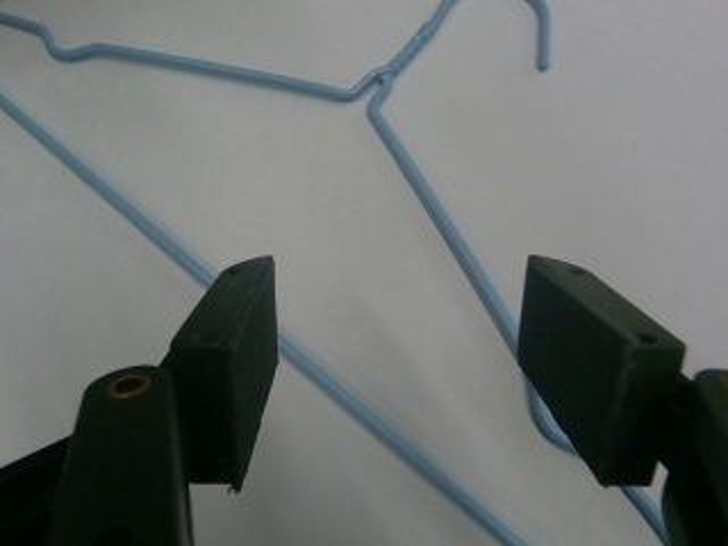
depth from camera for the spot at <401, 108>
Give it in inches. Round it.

8 inches.

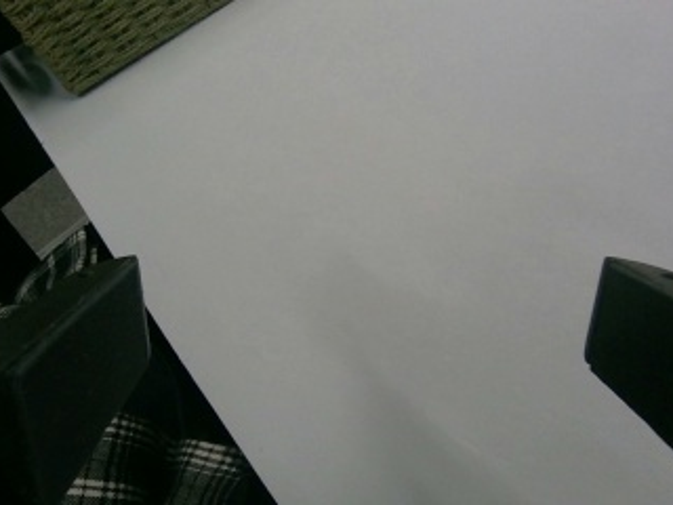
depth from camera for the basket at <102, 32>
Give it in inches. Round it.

14 inches.

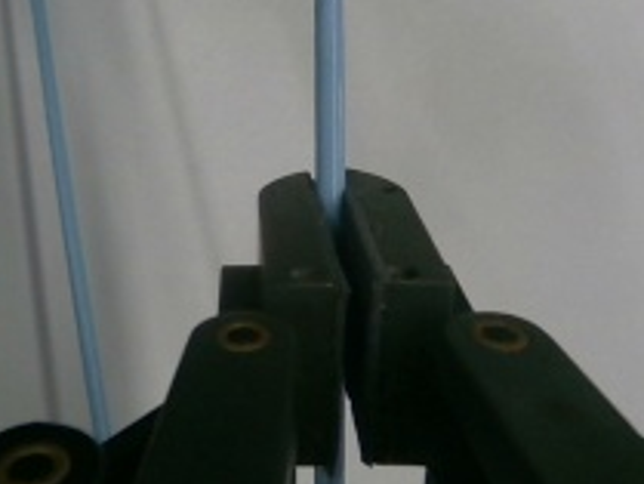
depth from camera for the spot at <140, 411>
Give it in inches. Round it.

9 inches.

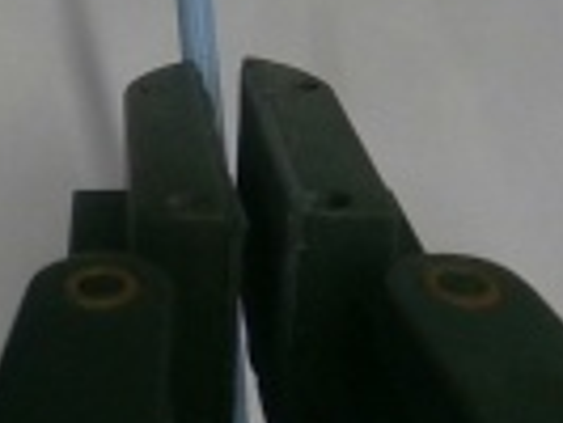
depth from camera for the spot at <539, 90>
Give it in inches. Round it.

7 inches.

